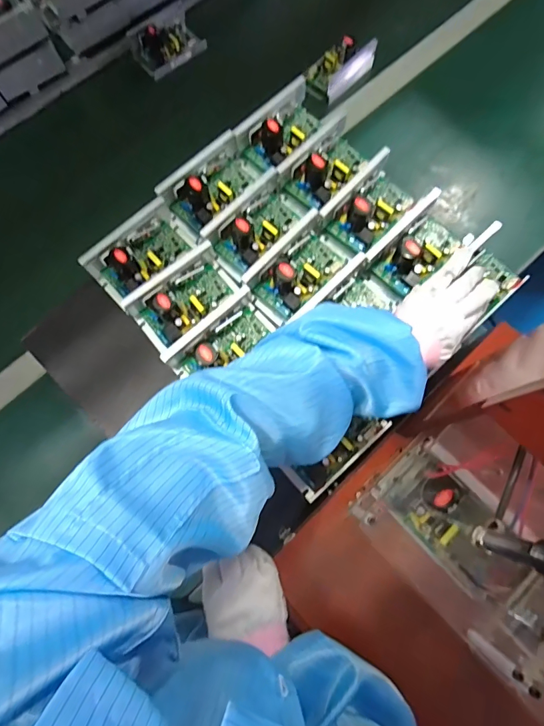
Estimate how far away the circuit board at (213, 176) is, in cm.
52.7
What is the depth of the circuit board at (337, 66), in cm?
73.8
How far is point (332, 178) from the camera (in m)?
0.50
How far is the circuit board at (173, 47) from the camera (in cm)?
77.6
